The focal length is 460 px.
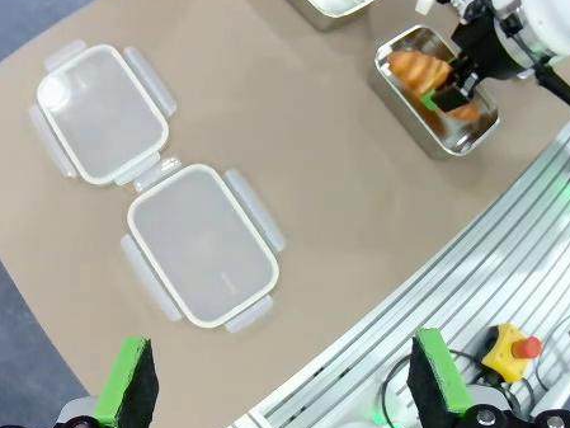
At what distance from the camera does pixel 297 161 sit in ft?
1.98

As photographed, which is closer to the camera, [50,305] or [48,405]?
[50,305]

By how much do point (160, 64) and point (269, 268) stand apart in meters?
0.32

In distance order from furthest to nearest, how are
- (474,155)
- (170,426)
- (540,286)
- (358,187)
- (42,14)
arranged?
(42,14), (540,286), (474,155), (358,187), (170,426)

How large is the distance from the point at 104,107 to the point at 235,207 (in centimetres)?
22.3

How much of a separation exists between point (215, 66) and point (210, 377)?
0.41 metres

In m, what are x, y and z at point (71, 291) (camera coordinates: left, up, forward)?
(0.266, -0.096, 0.527)

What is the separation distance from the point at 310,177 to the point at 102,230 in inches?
10.90

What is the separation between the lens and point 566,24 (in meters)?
0.36

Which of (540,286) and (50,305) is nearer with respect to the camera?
(50,305)

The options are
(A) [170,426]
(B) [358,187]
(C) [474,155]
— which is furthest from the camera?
(C) [474,155]

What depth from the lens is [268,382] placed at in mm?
543

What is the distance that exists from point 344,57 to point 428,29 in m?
0.13

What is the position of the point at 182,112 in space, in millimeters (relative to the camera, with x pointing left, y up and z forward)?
(136, 135, 591)

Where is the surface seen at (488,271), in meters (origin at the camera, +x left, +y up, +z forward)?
(-0.366, -0.103, 0.772)

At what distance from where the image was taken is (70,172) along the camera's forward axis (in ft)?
1.80

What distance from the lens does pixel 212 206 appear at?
0.57m

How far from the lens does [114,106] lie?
22.63 inches

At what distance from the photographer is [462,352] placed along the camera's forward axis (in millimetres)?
736

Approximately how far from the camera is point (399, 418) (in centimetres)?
68.5

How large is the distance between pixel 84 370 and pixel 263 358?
0.23m

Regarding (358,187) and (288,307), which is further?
(358,187)

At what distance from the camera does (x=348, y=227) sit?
0.60 meters
